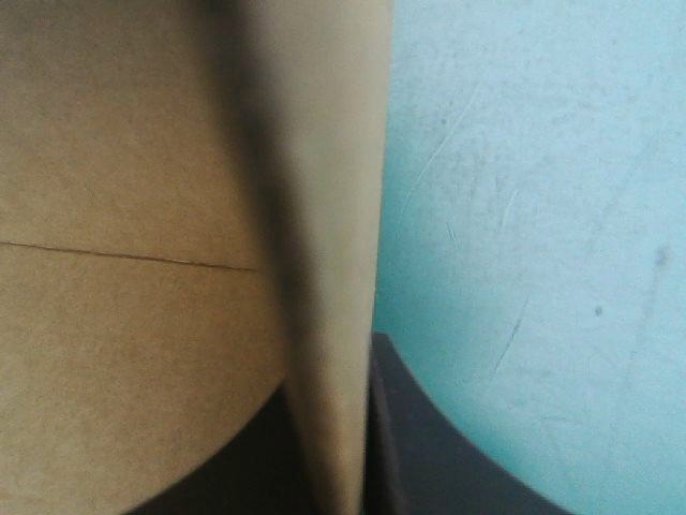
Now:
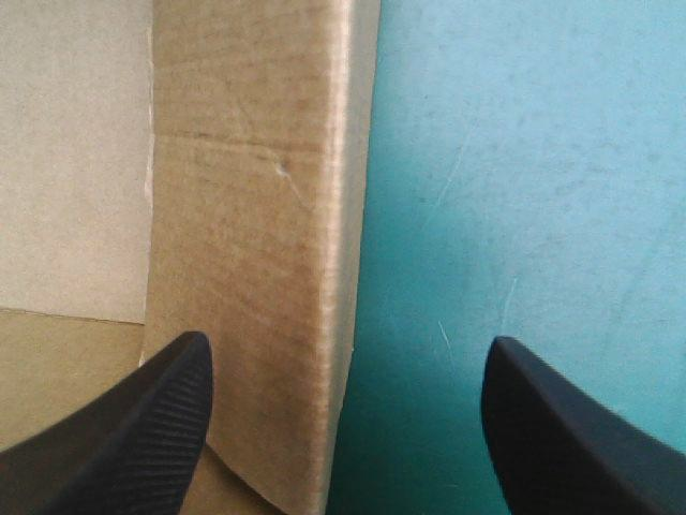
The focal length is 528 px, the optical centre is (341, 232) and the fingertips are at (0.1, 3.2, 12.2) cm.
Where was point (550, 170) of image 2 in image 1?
[548, 104]
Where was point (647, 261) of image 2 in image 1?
[626, 181]
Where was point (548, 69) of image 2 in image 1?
[550, 27]
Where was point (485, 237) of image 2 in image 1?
[492, 155]
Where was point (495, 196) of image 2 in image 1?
[503, 122]
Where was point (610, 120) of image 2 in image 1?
[598, 68]
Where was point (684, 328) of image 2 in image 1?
[654, 240]
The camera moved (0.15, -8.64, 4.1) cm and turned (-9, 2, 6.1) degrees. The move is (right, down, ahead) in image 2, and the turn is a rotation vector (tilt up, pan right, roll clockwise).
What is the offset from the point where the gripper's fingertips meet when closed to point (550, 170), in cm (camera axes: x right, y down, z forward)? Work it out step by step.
Same point in image 1: (548, 104)
Lens distortion: small
With the camera's turn undone = (548, 104) rotated by (9, -2, -6.1) degrees = (518, -7)
Disparity in y = -7 − 170 = -177 px
Pixels from centre = -7 − 232 = -239 px
Depth = (focal length × move down − pixels from centre × move ahead) / disparity = (528 × (-8.64) − (-239) × 4.1) / (-177) = (-4561.92 − (-979.9)) / (-177) = -3582.02 / (-177) = 20.2 cm
Right of the camera = (x − centre x) × depth / focal length = (550 − 341) × 20.2 / 528 = 8.0 cm
Down from the camera = (y − centre y) × depth / focal length = (170 − 232) × 20.2 / 528 = -2.4 cm
From the fingertips = (right, down, depth) − fingertips = (8.0, -2.4, 20.2) − (0.1, 3.2, 12.2) = (7.9, -5.6, 8.0) cm
Would closing now pinch that exact spot? no
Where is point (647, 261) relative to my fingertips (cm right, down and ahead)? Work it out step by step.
Same point in image 1: (626, 181)
Lens distortion: small
With the camera's turn undone = (626, 181) rotated by (9, -2, -6.1) degrees = (600, 67)
Disparity in y = 67 − 261 = -194 px
Pixels from centre = 67 − 232 = -165 px
Depth = (focal length × move down − pixels from centre × move ahead) / disparity = (528 × (-8.64) − (-165) × 4.1) / (-194) = (-4561.92 − (-676.5)) / (-194) = -3885.42 / (-194) = 20.0 cm
Right of the camera = (x − centre x) × depth / focal length = (647 − 341) × 20.0 / 528 = 11.6 cm
Down from the camera = (y − centre y) × depth / focal length = (261 − 232) × 20.0 / 528 = 1.1 cm
From the fingertips = (right, down, depth) − fingertips = (11.6, 1.1, 20.0) − (0.1, 3.2, 12.2) = (11.5, -2.1, 7.8) cm
Would closing now pinch that exact spot? no
